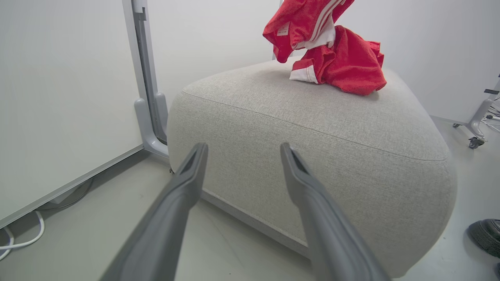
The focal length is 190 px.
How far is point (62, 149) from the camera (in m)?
0.458
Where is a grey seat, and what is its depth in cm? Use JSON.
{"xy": [313, 128], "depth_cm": 29.4}
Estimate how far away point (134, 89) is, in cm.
58.9
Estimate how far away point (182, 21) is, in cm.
66.8
